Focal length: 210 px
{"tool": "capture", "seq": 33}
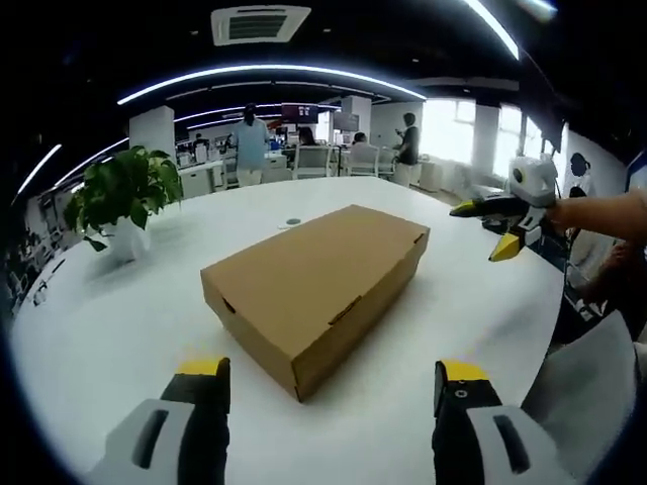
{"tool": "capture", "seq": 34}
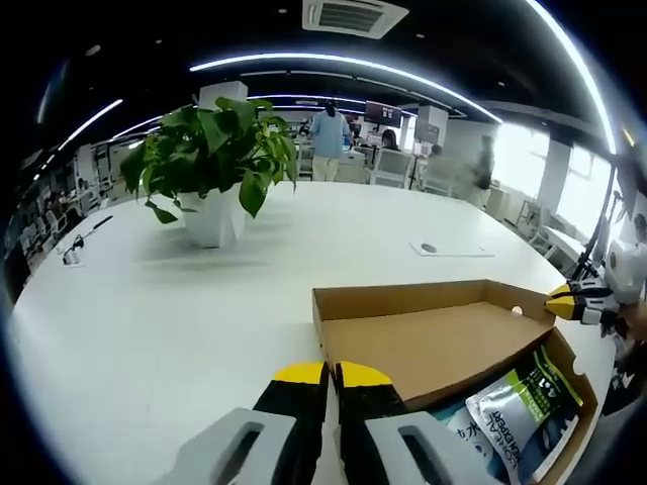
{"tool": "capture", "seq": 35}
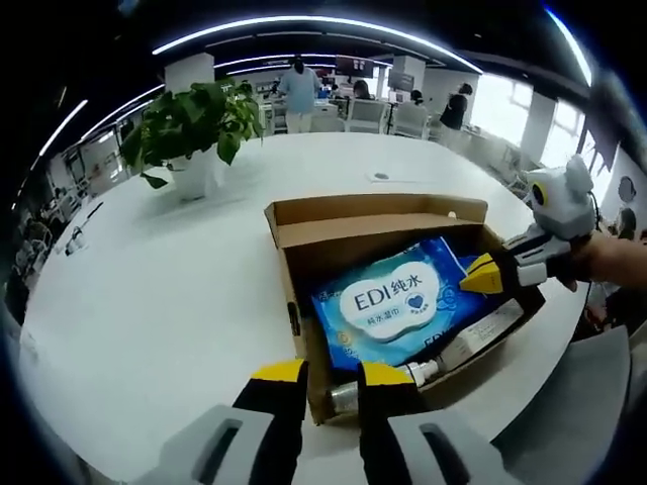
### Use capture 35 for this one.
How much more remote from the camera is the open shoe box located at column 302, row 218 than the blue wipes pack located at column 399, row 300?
13.4 centimetres

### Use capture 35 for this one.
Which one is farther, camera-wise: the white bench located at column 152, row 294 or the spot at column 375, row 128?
the spot at column 375, row 128

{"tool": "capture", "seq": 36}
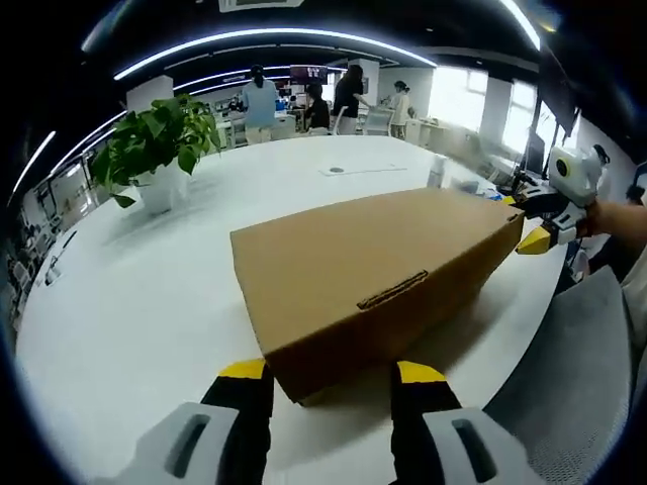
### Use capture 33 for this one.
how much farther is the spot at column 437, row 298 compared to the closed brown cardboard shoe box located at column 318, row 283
12.2 centimetres

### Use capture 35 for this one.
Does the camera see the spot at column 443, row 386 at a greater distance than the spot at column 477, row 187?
no

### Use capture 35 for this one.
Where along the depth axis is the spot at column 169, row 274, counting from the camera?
27.7 centimetres

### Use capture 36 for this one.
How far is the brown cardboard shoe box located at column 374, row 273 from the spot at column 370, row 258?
1.4 centimetres

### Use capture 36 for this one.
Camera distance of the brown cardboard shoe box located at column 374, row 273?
9.8 centimetres

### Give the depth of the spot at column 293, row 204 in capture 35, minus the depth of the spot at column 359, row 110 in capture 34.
-447.8 centimetres

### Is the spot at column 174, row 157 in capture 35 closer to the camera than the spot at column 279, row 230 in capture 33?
yes

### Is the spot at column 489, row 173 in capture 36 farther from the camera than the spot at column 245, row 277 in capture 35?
yes

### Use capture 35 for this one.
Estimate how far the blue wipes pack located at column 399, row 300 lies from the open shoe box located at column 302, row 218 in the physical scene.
20.9 centimetres

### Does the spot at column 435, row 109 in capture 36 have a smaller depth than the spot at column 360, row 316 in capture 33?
no

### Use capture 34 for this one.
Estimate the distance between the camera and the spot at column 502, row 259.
48.9 centimetres

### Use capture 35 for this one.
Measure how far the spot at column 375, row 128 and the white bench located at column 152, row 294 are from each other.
270.6 centimetres

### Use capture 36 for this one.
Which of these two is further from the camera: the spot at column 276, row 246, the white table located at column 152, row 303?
the white table located at column 152, row 303

